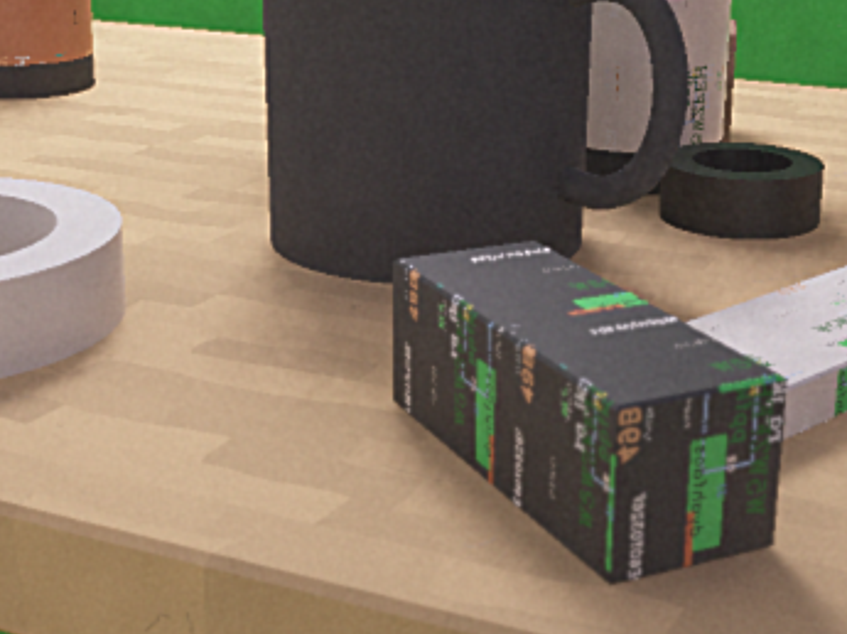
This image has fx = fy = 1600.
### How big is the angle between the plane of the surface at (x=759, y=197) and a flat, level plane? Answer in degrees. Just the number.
90

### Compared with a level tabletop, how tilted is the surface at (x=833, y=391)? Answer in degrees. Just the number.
90

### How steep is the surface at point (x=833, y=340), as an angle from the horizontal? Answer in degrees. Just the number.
0

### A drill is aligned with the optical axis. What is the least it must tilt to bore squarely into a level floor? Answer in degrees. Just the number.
71

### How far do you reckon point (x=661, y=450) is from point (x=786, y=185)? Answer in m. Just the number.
0.227

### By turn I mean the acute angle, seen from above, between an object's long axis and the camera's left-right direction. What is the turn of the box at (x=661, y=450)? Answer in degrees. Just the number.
65

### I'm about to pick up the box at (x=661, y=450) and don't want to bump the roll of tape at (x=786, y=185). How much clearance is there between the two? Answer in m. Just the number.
0.137

